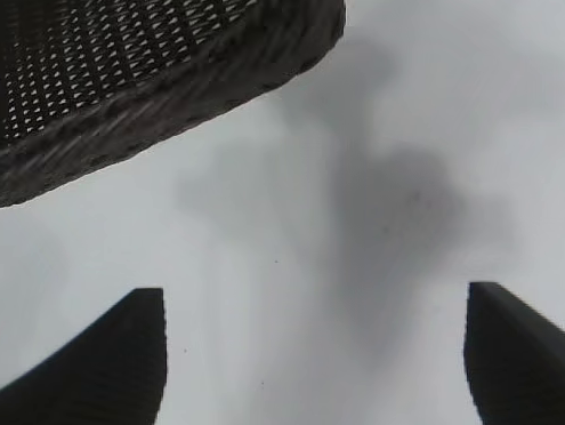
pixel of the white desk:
column 483, row 88
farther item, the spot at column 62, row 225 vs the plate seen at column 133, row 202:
No plate in this image.
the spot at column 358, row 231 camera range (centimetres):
32
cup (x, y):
Not in this picture.
